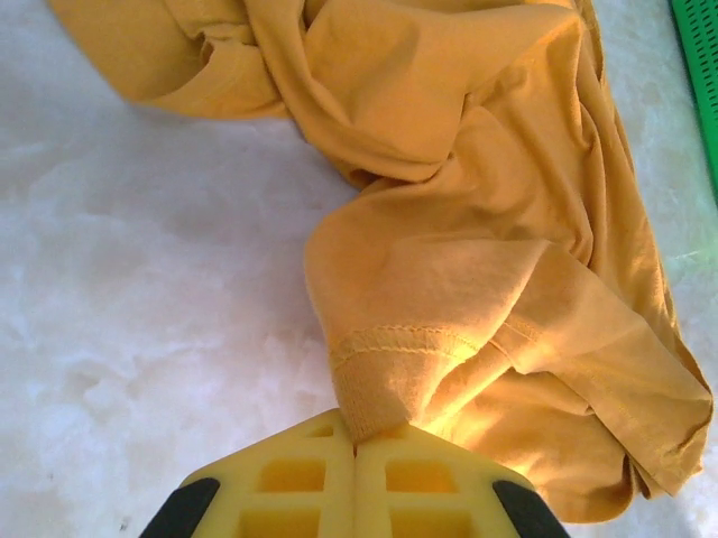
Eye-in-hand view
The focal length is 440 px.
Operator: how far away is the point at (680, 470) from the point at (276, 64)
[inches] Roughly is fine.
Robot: 16 inches.
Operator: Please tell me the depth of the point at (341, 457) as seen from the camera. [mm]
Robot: 71 millimetres.
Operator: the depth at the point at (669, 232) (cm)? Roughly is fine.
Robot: 42 centimetres.
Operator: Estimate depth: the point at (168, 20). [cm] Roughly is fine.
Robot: 23 centimetres.
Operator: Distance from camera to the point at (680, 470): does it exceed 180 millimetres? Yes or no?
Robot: Yes.
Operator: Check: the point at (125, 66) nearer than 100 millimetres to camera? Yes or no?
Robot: No.
